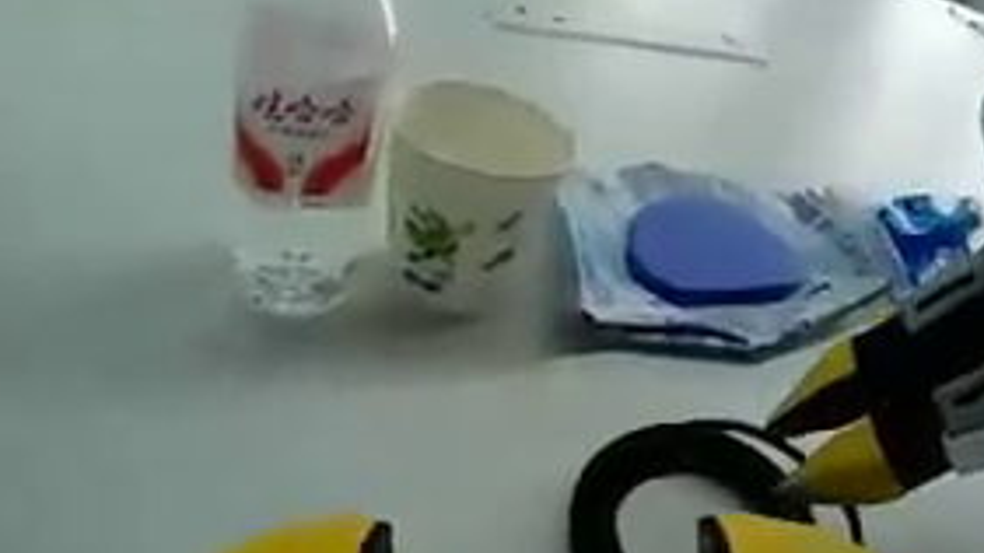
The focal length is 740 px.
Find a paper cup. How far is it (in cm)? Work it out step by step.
Pixel: (460, 260)
Edge pixels: (420, 296), (503, 92)
Size in pixels = sqrt((503 - 420)^2 + (296 - 92)^2) = 220 px
True size: about 9.1 cm
Depth = focal length * true size / size in pixels = 740 * 9.1 / 220 = 30.6 cm
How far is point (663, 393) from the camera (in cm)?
30.6
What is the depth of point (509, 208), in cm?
27.6
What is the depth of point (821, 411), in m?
0.261
